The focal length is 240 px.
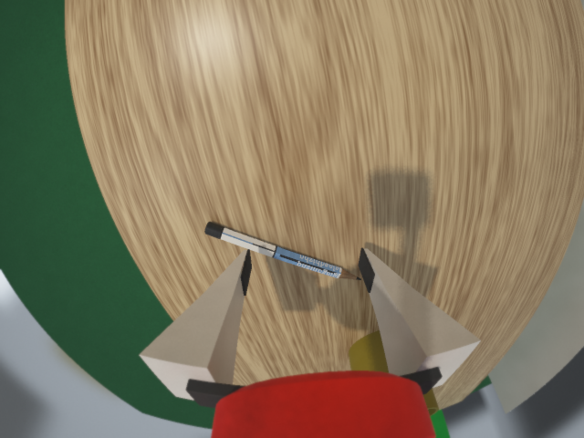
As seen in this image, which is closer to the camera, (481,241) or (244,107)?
(244,107)

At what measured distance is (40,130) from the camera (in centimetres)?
79.3

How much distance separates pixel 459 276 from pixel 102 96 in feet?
1.21

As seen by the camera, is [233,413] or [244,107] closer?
[233,413]

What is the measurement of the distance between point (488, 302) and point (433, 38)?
31.2 centimetres

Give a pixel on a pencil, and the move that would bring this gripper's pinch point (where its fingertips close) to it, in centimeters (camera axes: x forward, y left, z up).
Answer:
[276,252], offset (1.8, 2.1, 0.1)

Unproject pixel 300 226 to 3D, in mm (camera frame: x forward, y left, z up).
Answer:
(177, -6, -6)

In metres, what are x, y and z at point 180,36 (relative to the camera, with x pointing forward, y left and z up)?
(0.112, 0.074, 0.121)

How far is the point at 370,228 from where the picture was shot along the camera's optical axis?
0.18 m

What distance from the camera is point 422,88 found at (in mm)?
127

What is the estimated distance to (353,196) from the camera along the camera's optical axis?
16.5cm

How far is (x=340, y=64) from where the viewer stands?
0.12 metres

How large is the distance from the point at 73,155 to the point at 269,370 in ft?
4.70

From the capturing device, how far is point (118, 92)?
0.415 feet

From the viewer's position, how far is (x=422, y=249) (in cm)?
18.7

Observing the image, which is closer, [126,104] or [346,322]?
[126,104]

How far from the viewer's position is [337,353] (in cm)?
26.0

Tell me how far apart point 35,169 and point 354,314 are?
196.1cm
